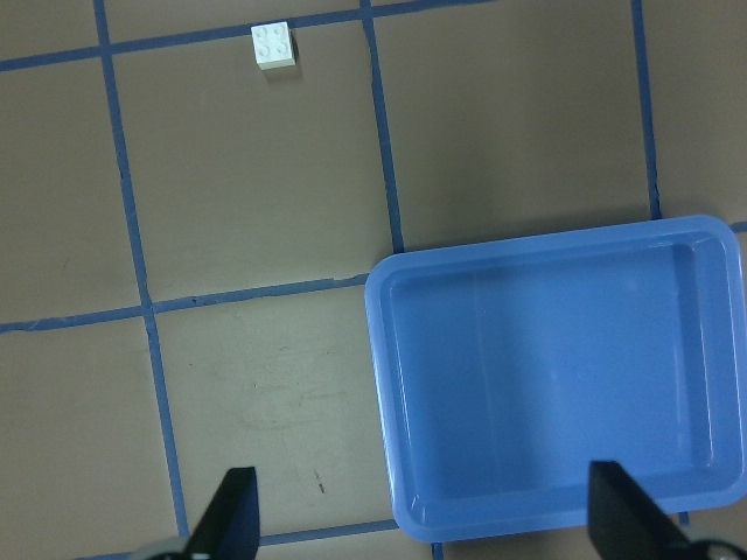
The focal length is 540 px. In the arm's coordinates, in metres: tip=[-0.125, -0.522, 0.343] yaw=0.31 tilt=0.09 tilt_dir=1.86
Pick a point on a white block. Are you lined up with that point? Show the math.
White block: pixel (273, 47)
Spot straight below the gripper: (392, 334)
Error right in the picture ≈ -0.099 m
Error up in the picture ≈ 0.258 m
Picture right, in the arm's axes = (cos(yaw), sin(yaw)) = (cos(0.31), sin(0.31)) = (0.952, 0.305)
Picture up, in the arm's axes = (-sin(yaw), cos(yaw)) = (-0.305, 0.952)
Move = error right × picture right + error up × picture up = -0.099 × (0.952, 0.305) + 0.258 × (-0.305, 0.952) = (-0.173, 0.215) m
Goal = tip + move = (-0.125, -0.522) + (-0.173, 0.215) = (-0.298, -0.307) m
Distance to move = √((-0.173)² + 0.215²) = 0.276 m
Lined up (within 0.02 m)? 0.276 ≥ 0.02, so no
